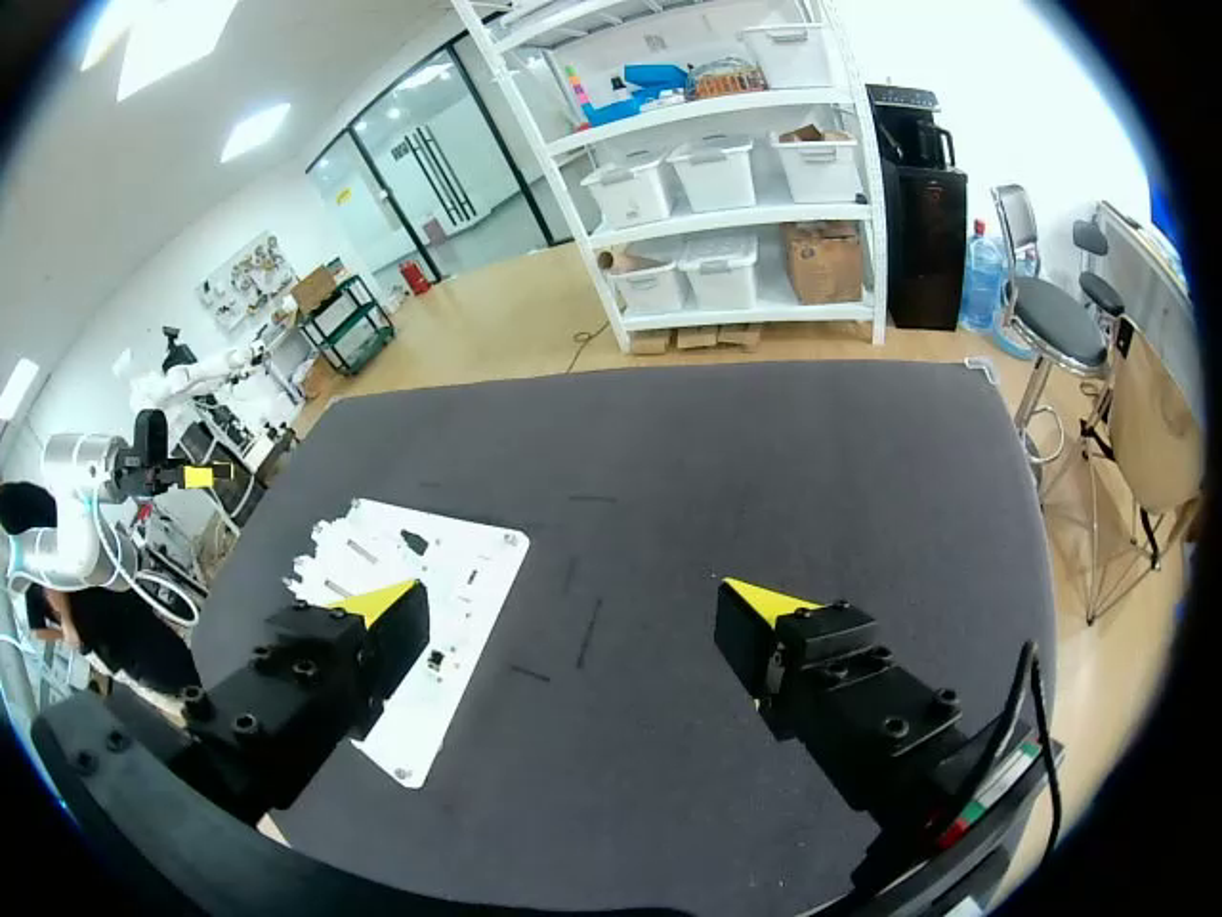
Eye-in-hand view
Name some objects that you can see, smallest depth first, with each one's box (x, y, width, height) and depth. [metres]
- white plastic board: [286, 499, 243, 290], 0.347 m
- white plastic bin: [769, 132, 94, 71], 0.852 m
- white plastic bin: [666, 134, 90, 78], 1.016 m
- cardboard box: [781, 222, 82, 82], 1.106 m
- white plastic bin: [580, 149, 94, 80], 1.158 m
- white plastic bin: [680, 233, 78, 78], 1.268 m
- cardboard box: [718, 323, 44, 27], 1.419 m
- white plastic bin: [607, 241, 82, 74], 1.438 m
- cardboard box: [676, 325, 42, 25], 1.532 m
- cardboard box: [630, 329, 42, 26], 1.632 m
- cardboard box: [290, 267, 46, 48], 2.485 m
- cardboard box: [298, 355, 46, 46], 2.946 m

